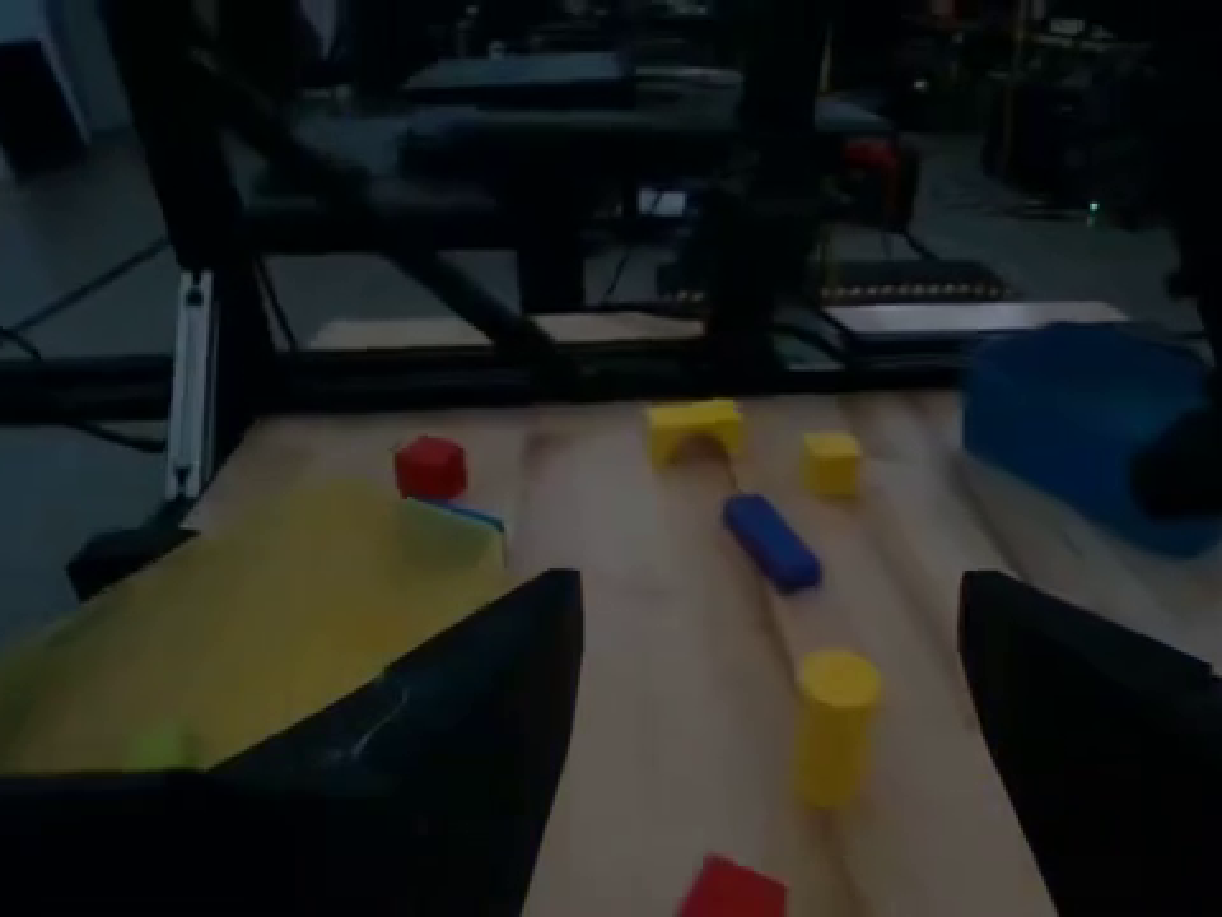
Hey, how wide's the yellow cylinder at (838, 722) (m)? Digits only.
0.027
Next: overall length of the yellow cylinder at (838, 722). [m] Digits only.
0.064
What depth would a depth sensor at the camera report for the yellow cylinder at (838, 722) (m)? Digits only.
0.299
